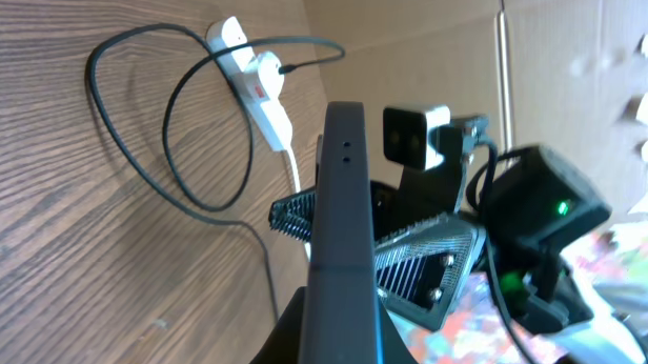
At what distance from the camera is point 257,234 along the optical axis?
18.56 inches

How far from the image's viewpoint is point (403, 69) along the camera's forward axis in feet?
2.88

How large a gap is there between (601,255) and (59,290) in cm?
121.0

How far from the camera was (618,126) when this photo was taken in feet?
2.70

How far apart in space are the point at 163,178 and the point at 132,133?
0.05 m

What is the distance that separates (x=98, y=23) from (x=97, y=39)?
0.01 metres

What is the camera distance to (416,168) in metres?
0.23

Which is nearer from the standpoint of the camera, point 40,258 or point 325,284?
point 325,284

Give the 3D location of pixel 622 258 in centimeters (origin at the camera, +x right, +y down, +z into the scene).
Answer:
(82.8, 21.2, 94.7)

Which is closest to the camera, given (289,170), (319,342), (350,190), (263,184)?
(319,342)

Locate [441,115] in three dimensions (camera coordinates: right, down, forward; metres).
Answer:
(0.075, -0.043, 0.221)

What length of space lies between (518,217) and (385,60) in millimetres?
709

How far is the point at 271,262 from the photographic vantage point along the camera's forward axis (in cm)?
49.9

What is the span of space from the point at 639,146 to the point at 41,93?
1133 mm

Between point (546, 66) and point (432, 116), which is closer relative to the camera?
point (432, 116)

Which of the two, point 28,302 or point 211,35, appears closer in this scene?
point 28,302

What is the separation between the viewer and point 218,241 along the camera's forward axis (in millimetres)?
386

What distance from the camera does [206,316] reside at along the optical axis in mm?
348

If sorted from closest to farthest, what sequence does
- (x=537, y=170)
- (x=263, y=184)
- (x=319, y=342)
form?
(x=319, y=342) < (x=537, y=170) < (x=263, y=184)

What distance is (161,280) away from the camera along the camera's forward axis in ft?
0.98

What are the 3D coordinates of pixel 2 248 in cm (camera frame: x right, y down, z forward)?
(-18.5, 3.8, 19.3)

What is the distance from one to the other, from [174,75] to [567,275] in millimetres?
418

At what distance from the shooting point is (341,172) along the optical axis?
0.10 m
